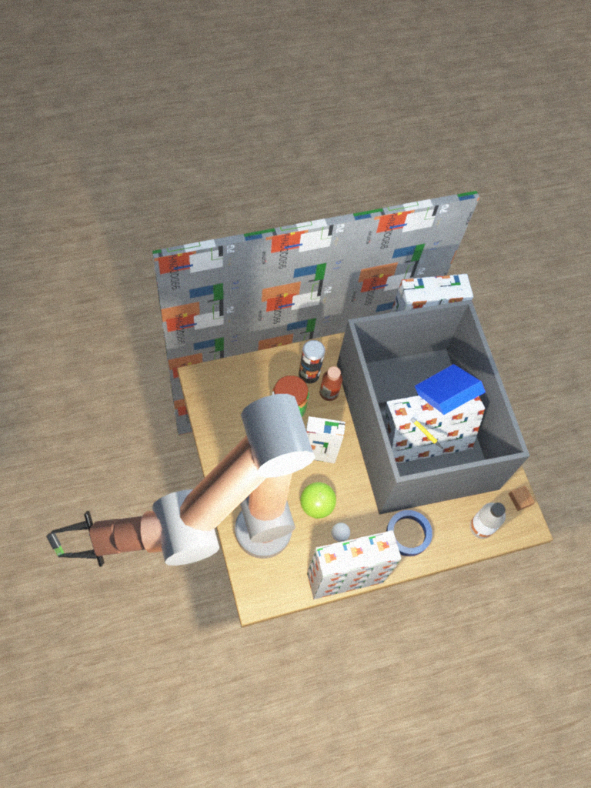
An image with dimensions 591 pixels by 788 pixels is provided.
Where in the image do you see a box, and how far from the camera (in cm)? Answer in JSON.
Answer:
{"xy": [352, 564], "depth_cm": 163.0}

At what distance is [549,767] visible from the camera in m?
2.305

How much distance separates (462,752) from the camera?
90.73 inches

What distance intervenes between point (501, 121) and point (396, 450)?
202.2 cm

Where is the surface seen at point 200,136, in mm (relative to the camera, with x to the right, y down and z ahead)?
(-372, -1007, 3214)

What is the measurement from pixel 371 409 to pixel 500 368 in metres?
1.189

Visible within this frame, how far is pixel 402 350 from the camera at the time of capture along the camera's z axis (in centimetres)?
205.6

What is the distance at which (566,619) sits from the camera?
2.490m

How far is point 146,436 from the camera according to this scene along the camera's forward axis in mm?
2649

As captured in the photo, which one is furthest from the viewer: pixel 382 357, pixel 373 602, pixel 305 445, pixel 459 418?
pixel 373 602

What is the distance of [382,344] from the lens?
200.1cm

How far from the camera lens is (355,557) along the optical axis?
163.6cm

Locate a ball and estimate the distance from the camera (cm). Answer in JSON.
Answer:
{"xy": [340, 532], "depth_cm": 183.6}

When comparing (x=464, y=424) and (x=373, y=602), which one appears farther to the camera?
(x=373, y=602)

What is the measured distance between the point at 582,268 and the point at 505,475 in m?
1.510

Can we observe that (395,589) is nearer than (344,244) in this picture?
No

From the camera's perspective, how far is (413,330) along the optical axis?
1972 millimetres

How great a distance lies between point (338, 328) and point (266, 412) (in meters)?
1.010

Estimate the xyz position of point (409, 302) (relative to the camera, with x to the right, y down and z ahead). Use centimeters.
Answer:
(26.4, -21.4, 191.2)
